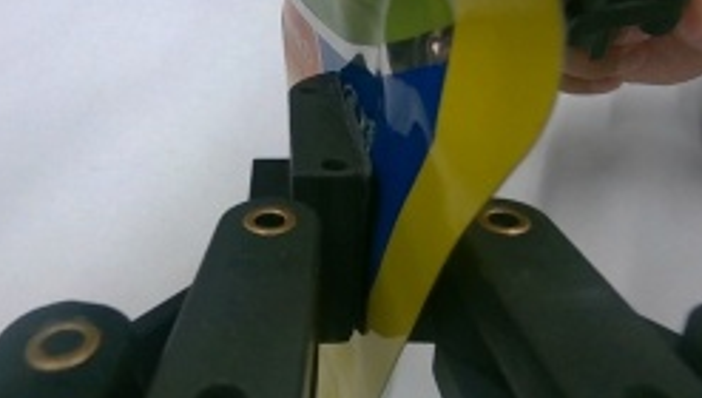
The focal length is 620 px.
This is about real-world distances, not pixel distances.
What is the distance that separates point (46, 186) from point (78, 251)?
43 mm

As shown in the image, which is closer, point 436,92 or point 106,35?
point 436,92

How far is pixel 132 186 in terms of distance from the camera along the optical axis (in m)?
0.271

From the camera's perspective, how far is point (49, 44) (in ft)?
1.122

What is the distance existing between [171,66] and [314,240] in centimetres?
29.2

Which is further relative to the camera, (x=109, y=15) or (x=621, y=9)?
(x=109, y=15)

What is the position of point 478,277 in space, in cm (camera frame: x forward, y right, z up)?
(7.4, 1.5, -0.9)

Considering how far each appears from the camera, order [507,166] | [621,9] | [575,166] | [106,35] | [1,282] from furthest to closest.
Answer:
[106,35] → [575,166] → [1,282] → [621,9] → [507,166]

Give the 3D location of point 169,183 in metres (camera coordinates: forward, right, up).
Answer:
(0.274, -0.082, 0.007)

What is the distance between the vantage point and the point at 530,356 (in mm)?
62

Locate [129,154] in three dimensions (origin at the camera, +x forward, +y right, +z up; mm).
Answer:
(284, -105, 21)

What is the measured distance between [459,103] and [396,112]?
1.4cm

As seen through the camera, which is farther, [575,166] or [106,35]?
[106,35]

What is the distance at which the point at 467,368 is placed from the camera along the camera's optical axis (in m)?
0.079

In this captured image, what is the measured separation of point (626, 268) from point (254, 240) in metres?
0.236

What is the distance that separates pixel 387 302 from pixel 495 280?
2.0 centimetres

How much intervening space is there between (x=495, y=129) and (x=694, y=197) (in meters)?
0.287

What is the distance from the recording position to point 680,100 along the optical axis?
37.2cm

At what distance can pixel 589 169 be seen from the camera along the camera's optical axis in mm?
317

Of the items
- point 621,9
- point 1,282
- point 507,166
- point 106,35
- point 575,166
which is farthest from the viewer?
point 106,35

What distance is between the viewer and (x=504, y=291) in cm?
6.9

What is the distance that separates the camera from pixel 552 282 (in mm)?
70

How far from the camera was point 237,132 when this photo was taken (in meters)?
0.306
